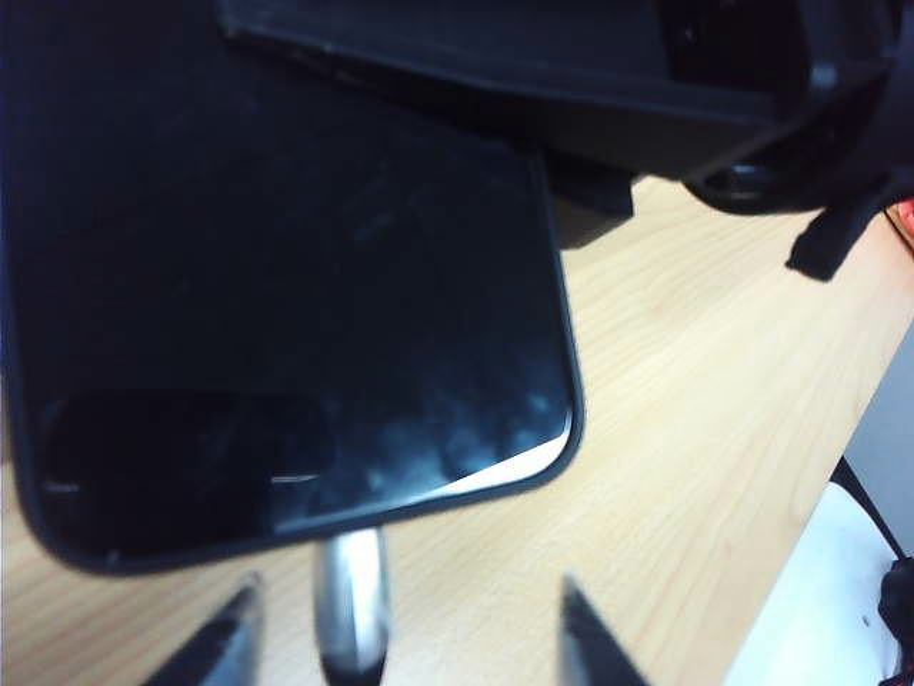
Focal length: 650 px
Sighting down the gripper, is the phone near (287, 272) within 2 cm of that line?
no
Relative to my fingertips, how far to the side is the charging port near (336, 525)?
1.0 cm left
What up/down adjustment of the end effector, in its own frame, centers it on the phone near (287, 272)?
4.3 cm up
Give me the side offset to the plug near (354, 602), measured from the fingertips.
0.7 cm left
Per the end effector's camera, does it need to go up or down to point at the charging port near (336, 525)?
up
